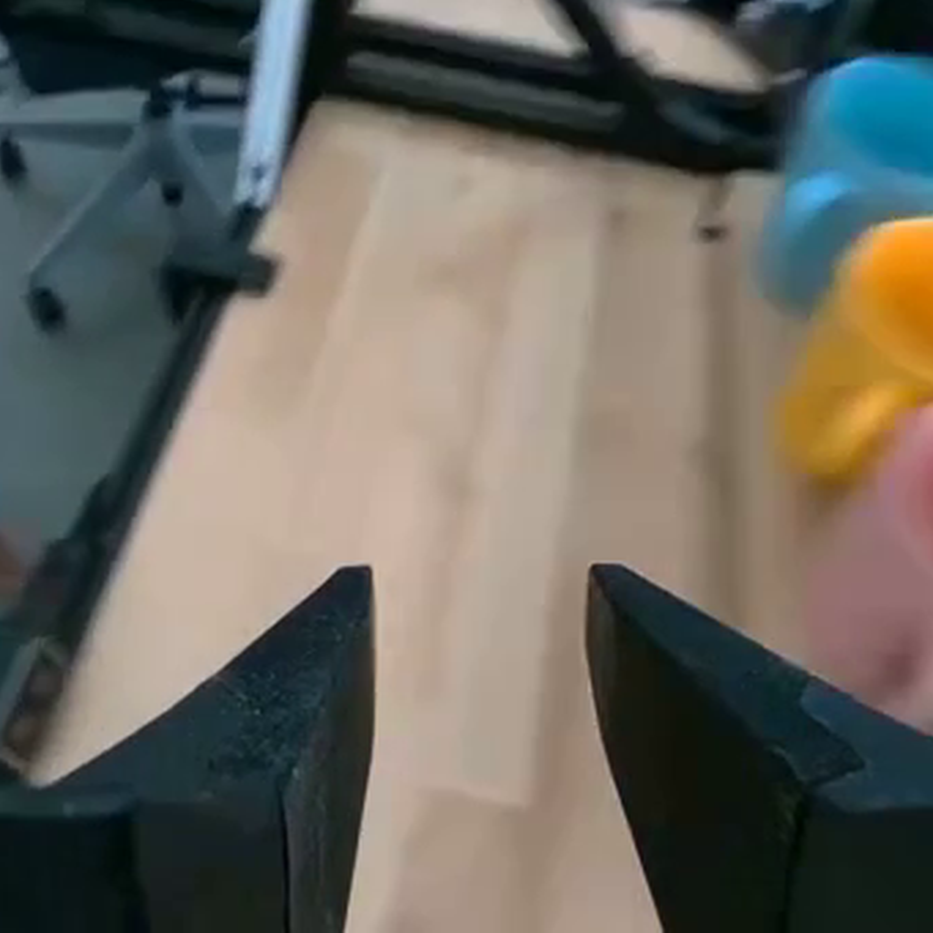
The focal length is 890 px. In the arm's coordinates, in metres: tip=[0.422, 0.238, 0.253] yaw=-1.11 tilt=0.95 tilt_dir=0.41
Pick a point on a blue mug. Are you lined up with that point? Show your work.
Blue mug: at (901, 151)
Where the gripper would land, going straight down: (381, 889)
Gap right in the picture ≈ 0.232 m
Gap up in the picture ≈ 0.298 m
Picture right, in the arm's axes = (cos(yaw), sin(yaw)) = (cos(-1.11), sin(-1.11)) = (0.445, -0.896)
Picture up, in the arm's axes = (-sin(yaw), cos(yaw)) = (0.896, 0.445)
Move = gap right * picture right + gap up * picture up = 0.232 * (0.445, -0.896) + 0.298 * (0.896, 0.445) = (0.370, -0.075) m
New position = tip + move = (0.422, 0.238) + (0.370, -0.075) = (0.792, 0.163) m
Distance to move = sqrt(0.370^2 + (-0.075)^2) = 0.378 m
Lined up (within 0.02 m)? 0.378 >= 0.02, so no
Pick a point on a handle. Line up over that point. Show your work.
Handle: at (865, 417)
Where the gripper would land, going straight down: (381, 889)
Gap right in the picture ≈ 0.177 m
Gap up in the picture ≈ 0.151 m
Picture right, in the arm's axes = (cos(yaw), sin(yaw)) = (cos(-1.11), sin(-1.11)) = (0.445, -0.896)
Picture up, in the arm's axes = (-sin(yaw), cos(yaw)) = (0.896, 0.445)
Move = gap right * picture right + gap up * picture up = 0.177 * (0.445, -0.896) + 0.151 * (0.896, 0.445) = (0.214, -0.091) m
New position = tip + move = (0.422, 0.238) + (0.214, -0.091) = (0.636, 0.147) m
Distance to move = sqrt(0.214^2 + (-0.091)^2) = 0.233 m
Lined up to begin with (within 0.02 m)? 0.233 >= 0.02, so no
